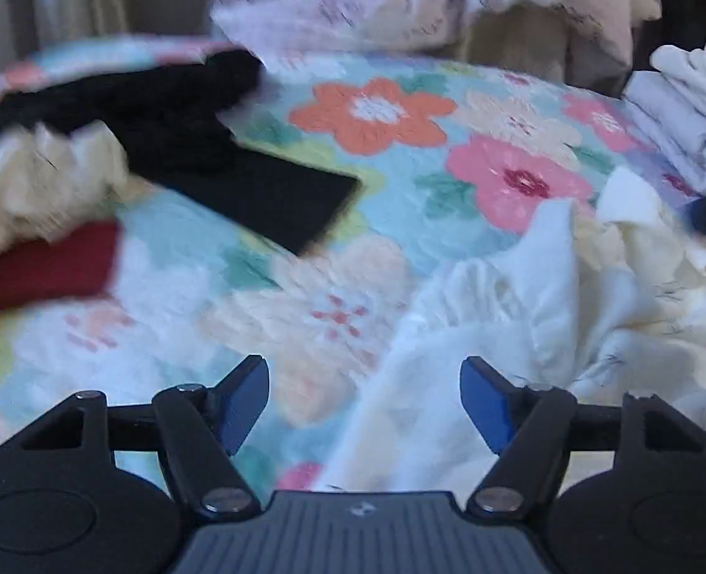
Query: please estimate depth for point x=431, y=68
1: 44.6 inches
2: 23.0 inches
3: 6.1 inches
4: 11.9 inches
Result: 2
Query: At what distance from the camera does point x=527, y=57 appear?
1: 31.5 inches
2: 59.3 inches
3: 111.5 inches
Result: 1
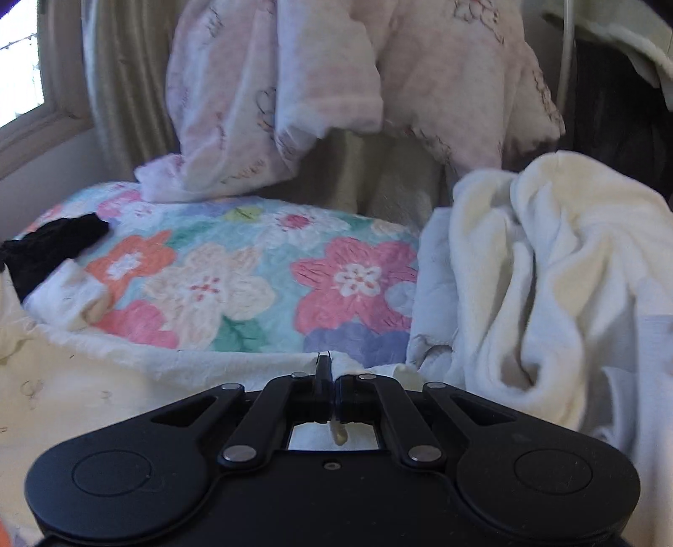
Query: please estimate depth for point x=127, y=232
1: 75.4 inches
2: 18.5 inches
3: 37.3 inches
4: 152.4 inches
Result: 2
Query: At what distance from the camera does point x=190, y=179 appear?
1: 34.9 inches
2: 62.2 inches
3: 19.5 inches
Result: 3
